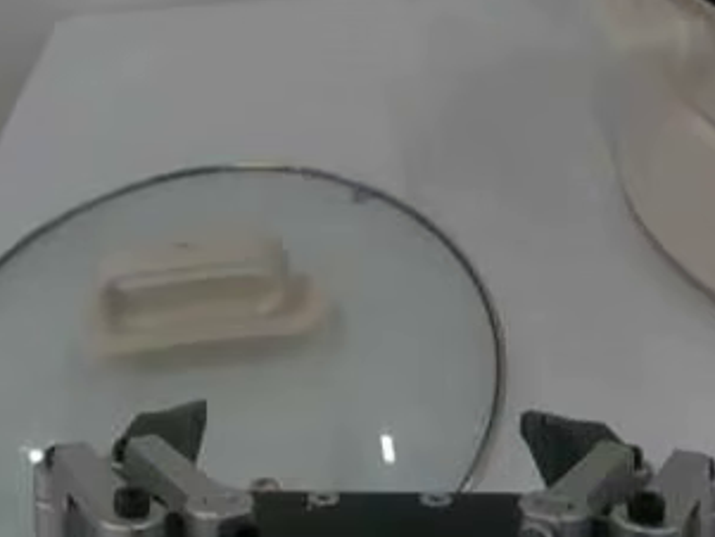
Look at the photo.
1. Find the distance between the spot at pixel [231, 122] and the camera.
~52.8 cm
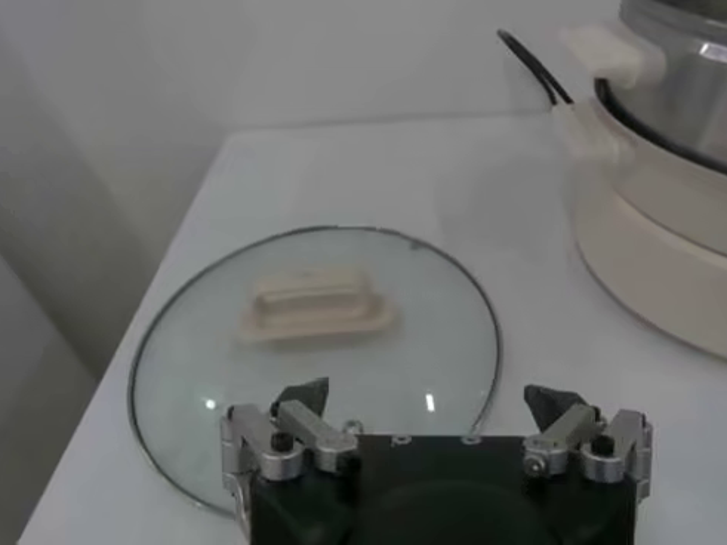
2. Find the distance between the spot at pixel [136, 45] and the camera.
~60.9 cm
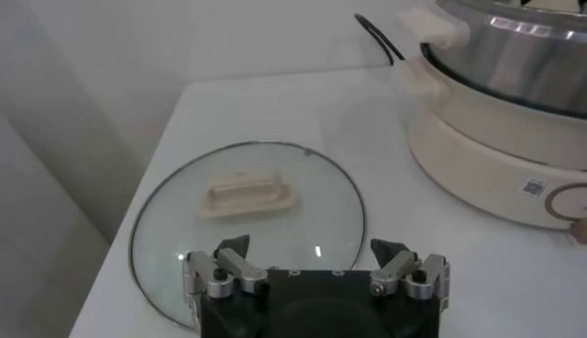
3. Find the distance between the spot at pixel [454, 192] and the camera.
~37.7 cm
